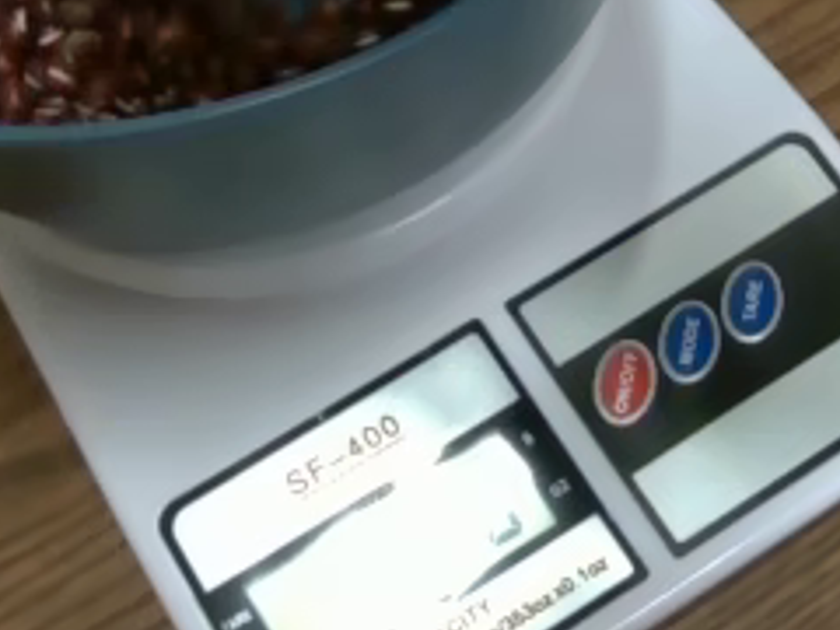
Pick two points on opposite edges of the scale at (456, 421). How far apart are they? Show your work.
True size: about 15.1 cm
Edges: (126, 531), (832, 137)
Size in the image = sqrt((832 - 126)^2 + (531 - 137)^2) = 808 px
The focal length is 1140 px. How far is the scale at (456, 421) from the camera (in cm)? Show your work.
Distance = focal length * true size / size in the image = 1140 * 15.1 / 808 = 21.3 cm
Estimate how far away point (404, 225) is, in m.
0.209
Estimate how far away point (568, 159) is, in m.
0.219
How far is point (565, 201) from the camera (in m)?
0.216
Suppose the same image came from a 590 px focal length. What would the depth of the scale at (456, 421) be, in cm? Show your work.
Distance = focal length * true size / size in the image = 590 * 15.1 / 808 = 11.0 cm
